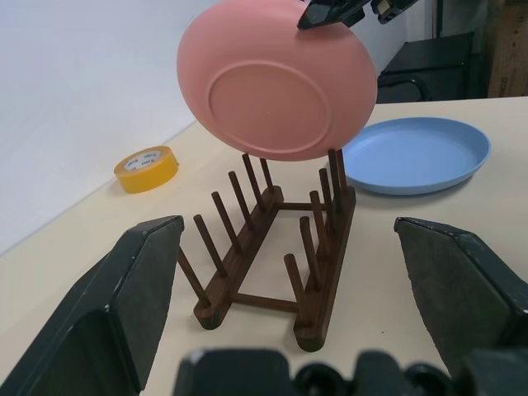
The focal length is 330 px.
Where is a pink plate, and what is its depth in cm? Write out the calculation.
Position in the image: (285, 94)
Opposite edges: (179, 80), (375, 80)
Size in pixels = 375 − 179 = 196 px
Real size ≈ 16.5 cm
Depth = focal length × real size / size in pixels = 330 × 16.5 / 196 = 27.8 cm
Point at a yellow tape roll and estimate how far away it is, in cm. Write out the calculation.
Position in the image: (149, 168)
Opposite edges: (120, 183), (173, 156)
Size in pixels = √((173 − 120)² + (183 − 156)²) = 59 px
Real size ≈ 10.2 cm
Depth = focal length × real size / size in pixels = 330 × 10.2 / 59 = 57.1 cm
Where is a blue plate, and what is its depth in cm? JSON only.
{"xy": [406, 156], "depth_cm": 44.4}
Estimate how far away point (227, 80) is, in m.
0.270
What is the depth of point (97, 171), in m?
0.625
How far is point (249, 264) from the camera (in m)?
0.345
